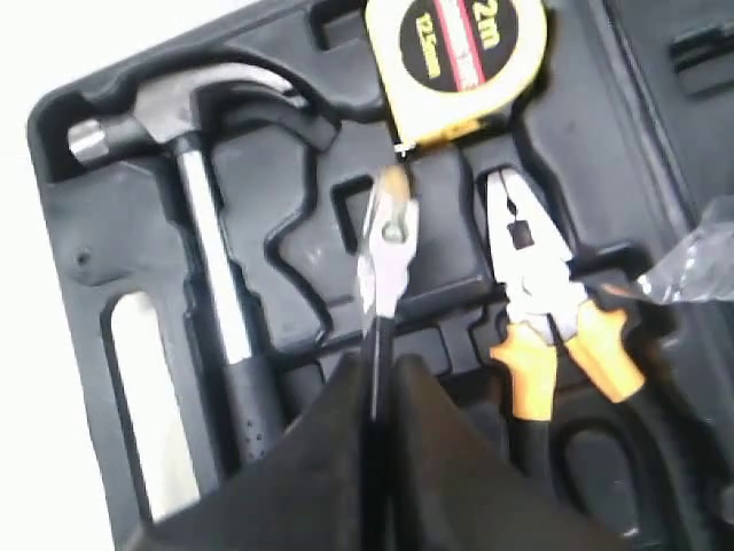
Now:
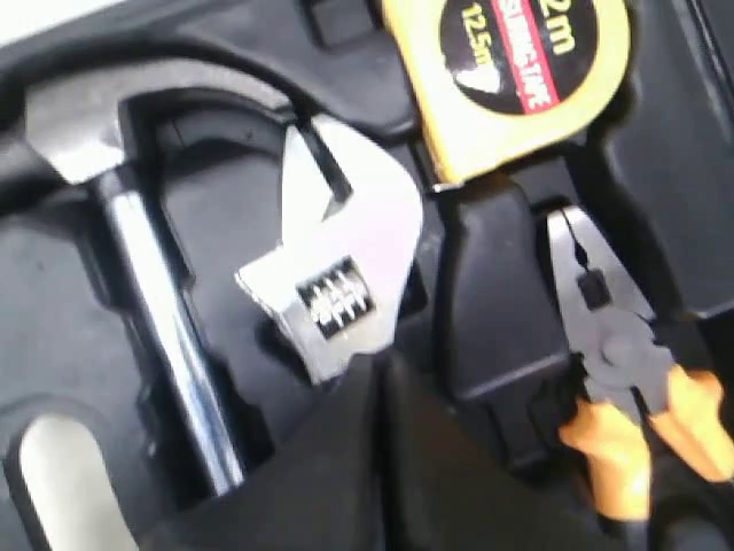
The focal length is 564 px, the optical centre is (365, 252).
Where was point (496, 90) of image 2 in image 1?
[437, 75]
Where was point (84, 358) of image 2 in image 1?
[154, 256]
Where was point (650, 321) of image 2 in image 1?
[567, 261]
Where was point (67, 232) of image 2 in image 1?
[152, 173]
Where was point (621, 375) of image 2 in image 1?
[537, 303]
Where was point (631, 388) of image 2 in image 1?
[546, 315]
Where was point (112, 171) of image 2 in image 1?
[183, 136]
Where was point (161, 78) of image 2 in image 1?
[216, 76]
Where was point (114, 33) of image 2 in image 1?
[190, 47]
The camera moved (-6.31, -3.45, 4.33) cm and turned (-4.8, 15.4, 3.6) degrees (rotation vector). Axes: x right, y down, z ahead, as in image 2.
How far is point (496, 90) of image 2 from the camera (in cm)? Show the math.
Match in image 1: (437, 75)
Lens distortion: small
Without the rotation = (437, 75) rotated by (4.8, -15.4, -3.6) degrees = (271, 21)
Shift in x = 271 - 496 = -225 px
Pixels from centre = 271 - 365 = -94 px
Depth = (focal length × move right - pixels from centre × move ahead) / shift = (564 × (-6.31) - (-94) × 4.33) / (-225) = (-3558.84 - (-407.02)) / (-225) = -3151.82 / (-225) = 14.0 cm
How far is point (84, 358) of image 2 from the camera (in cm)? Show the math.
Match in image 1: (154, 256)
Lens distortion: small
Without the rotation = (154, 256) rotated by (4.8, -15.4, -3.6) degrees = (-45, 226)
Shift in y = 226 - 358 = -132 px
Pixels from centre = 226 - 252 = -26 px
Depth = (focal length × move down - pixels from centre × move ahead) / shift = (564 × (-3.45) - (-26) × 4.33) / (-132) = (-1945.8 - (-112.58)) / (-132) = -1833.22 / (-132) = 13.9 cm
